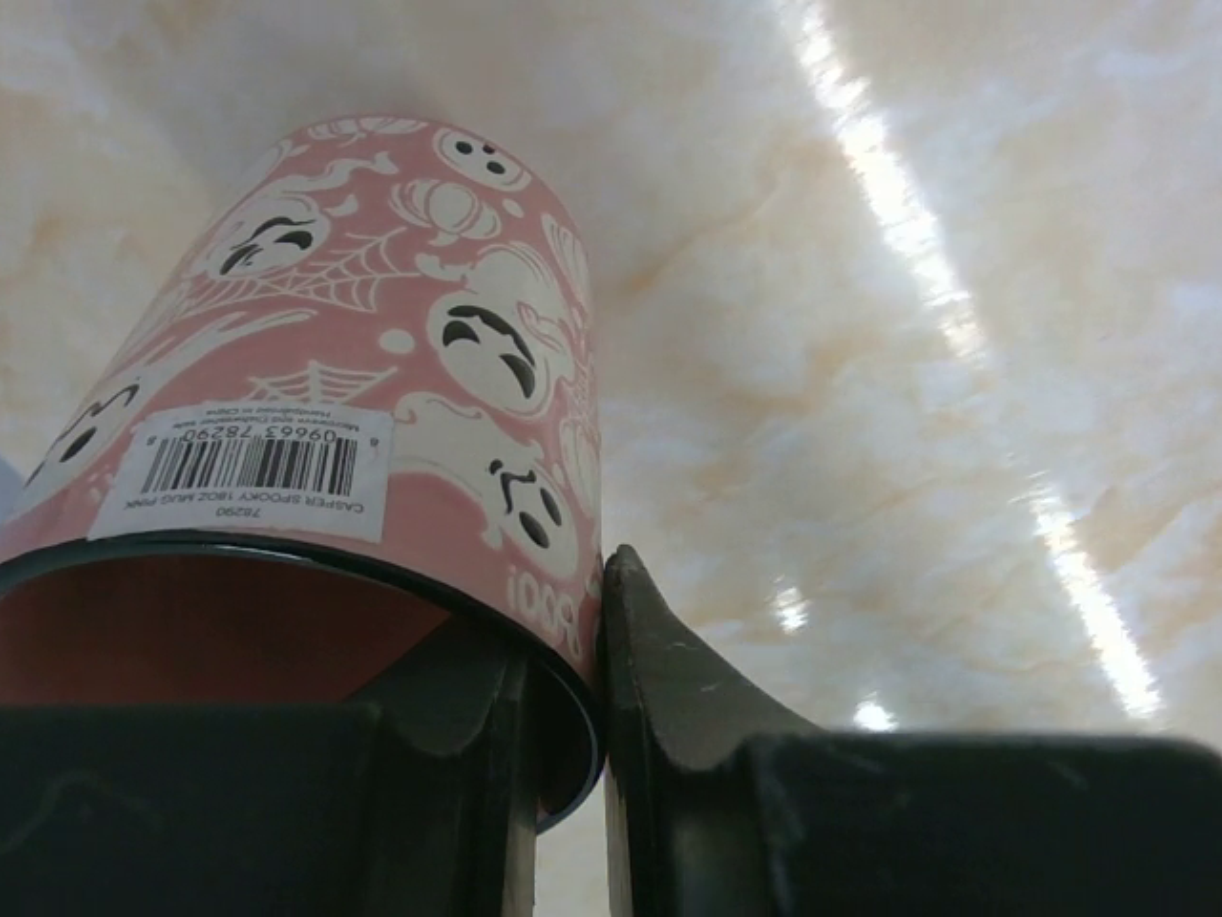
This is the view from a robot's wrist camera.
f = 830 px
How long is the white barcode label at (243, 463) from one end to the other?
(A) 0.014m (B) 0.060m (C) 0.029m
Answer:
(C)
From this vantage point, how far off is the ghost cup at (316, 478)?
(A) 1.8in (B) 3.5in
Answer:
(B)
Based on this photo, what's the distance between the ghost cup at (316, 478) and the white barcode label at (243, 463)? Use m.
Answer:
0.008m
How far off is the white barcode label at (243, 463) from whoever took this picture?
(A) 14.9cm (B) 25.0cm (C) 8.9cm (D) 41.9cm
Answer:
(C)
